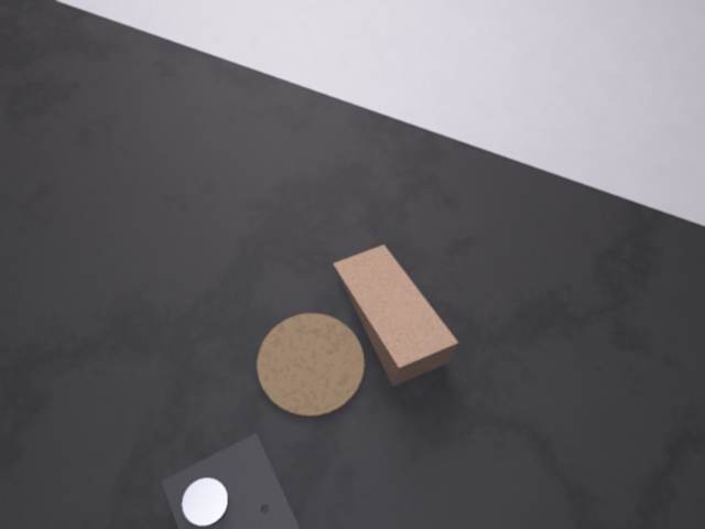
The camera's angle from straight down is 29°.
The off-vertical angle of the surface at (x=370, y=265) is 69°.
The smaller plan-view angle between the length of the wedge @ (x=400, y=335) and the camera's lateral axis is 66°.
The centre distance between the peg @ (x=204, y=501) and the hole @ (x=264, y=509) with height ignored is 38 mm.
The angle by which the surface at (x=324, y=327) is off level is 0°.
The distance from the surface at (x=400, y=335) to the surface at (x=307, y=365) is 80 mm.
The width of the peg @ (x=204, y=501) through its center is 28 mm.
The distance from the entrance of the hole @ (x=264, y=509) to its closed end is 4 mm.
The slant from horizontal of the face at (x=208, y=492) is 0°.
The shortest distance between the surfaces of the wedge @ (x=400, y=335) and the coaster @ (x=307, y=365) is 10 mm.
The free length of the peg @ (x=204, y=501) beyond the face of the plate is 10 mm.
